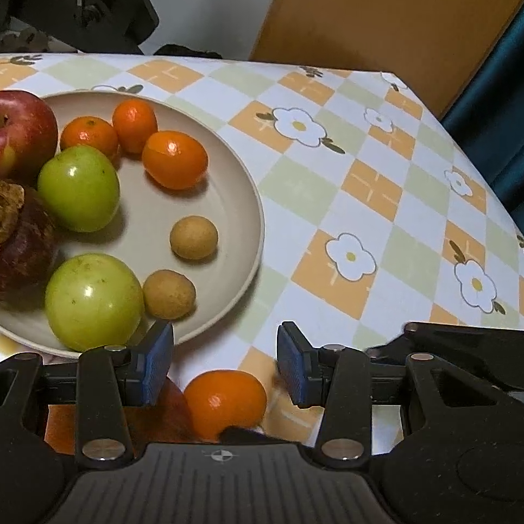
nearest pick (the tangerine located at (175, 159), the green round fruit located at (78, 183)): green round fruit
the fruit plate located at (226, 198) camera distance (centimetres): 24.9
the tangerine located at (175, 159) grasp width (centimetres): 3.8
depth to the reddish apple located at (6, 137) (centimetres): 17.1
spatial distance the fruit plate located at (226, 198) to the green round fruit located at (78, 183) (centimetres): 9.6
